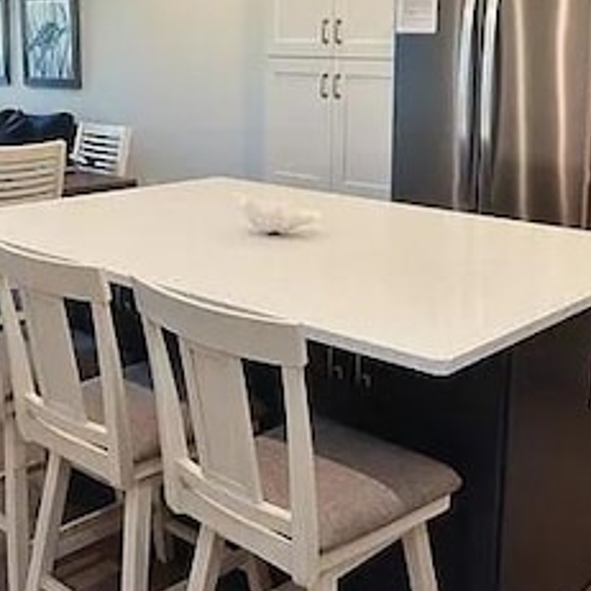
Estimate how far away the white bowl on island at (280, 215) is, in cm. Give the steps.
Endpoints: (243, 214), (319, 221)
Physical size ~ 20.8 cm
Size in pixels = sqrt((319 - 243)**2 + (221 - 214)**2) = 76 px
Focal length ~ 970 px
Distance from the camera = focal length * physical size / size in pixels = 970 * 20.8 / 76 = 265.5 cm
